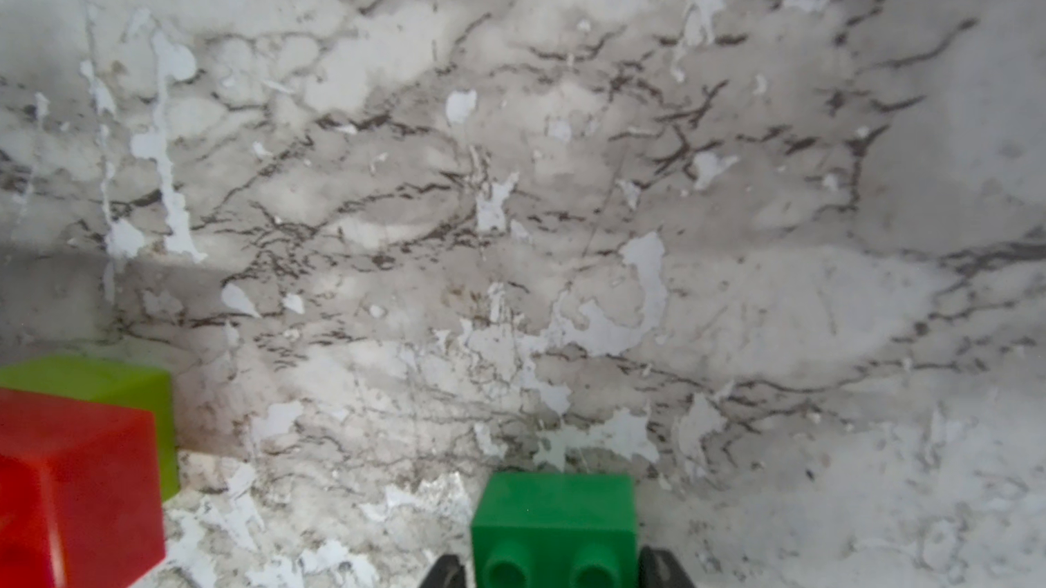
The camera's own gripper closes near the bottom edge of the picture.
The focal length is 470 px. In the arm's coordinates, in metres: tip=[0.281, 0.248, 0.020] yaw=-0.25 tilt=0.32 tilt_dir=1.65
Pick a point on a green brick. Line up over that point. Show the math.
Green brick: at (554, 524)
Going straight down, the gripper lands at: (544, 584)
Error right in the image ~ 0.002 m
Error up in the image ~ 0.017 m
Image right, in the arm's axes = (cos(yaw), sin(yaw)) = (cos(-0.25), sin(-0.25)) = (0.969, -0.247)
Image up, in the arm's axes = (-sin(yaw), cos(yaw)) = (0.247, 0.969)
Move = error right * image right + error up * image up = 0.002 * (0.969, -0.247) + 0.017 * (0.247, 0.969) = (0.006, 0.016) m
New position = tip + move = (0.281, 0.248) + (0.006, 0.016) = (0.287, 0.264) m
Length of the move = sqrt(0.006**2 + 0.016**2) = 0.017 m
Lined up before moving (within 0.02 m)? 0.017 < 0.02, so yes
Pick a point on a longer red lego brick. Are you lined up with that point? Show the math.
Longer red lego brick: at (20, 530)
Going straight down, the gripper lands at: (544, 584)
Error right in the image ~ -0.084 m
Error up in the image ~ 0.021 m
Image right, in the arm's axes = (cos(yaw), sin(yaw)) = (cos(-0.25), sin(-0.25)) = (0.969, -0.247)
Image up, in the arm's axes = (-sin(yaw), cos(yaw)) = (0.247, 0.969)
Move = error right * image right + error up * image up = -0.084 * (0.969, -0.247) + 0.021 * (0.247, 0.969) = (-0.076, 0.041) m
New position = tip + move = (0.281, 0.248) + (-0.076, 0.041) = (0.205, 0.289) m
Length of the move = sqrt((-0.076)**2 + 0.041**2) = 0.086 m
Lined up (within 0.02 m)? 0.086 >= 0.02, so no
